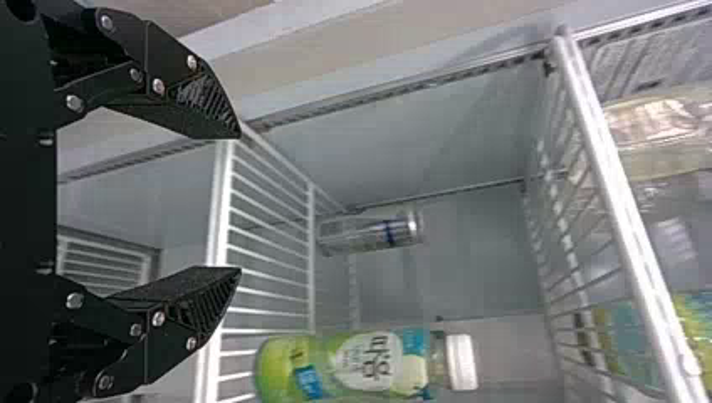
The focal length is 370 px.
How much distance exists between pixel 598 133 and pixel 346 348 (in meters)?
0.234

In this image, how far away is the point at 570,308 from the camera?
1.336ft

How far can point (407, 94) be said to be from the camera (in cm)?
33.5

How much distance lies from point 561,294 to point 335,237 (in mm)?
276

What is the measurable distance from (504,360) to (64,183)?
62.5 cm

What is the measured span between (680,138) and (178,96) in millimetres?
299

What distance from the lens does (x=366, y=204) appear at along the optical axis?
0.602 m

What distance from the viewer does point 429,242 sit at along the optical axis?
59.4cm

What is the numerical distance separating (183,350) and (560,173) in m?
0.345

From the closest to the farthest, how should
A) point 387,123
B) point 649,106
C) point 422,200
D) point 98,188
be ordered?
point 649,106
point 387,123
point 98,188
point 422,200

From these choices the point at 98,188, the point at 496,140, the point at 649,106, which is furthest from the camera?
the point at 98,188

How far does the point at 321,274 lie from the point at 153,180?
25.3 cm

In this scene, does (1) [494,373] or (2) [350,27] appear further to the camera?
(1) [494,373]

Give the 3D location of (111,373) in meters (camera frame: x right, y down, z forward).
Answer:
(-0.070, 0.049, 0.101)

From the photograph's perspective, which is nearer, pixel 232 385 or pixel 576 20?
pixel 576 20

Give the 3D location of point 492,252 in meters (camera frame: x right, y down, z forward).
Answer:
(0.201, 0.081, 0.558)

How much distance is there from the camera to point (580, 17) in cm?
26.6

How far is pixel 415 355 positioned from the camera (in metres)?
0.271

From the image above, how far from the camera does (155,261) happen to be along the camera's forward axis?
0.766 metres

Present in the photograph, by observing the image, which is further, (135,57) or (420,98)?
(420,98)

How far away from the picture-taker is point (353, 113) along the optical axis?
35.8 cm

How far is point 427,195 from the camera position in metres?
0.581

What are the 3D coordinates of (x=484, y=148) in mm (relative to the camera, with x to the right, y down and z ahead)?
(151, -63, 449)
